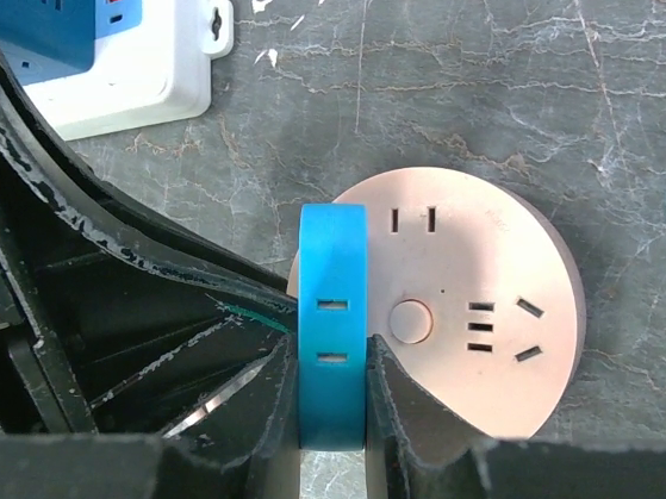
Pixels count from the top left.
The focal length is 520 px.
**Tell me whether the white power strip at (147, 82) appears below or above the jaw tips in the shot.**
In the shot, the white power strip at (147, 82) is above the jaw tips.

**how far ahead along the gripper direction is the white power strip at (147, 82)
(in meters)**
Looks like 0.124 m.

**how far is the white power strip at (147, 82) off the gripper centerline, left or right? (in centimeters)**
8.1 cm left.

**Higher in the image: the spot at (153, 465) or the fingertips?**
In the image, the fingertips appear higher than the spot at (153, 465).

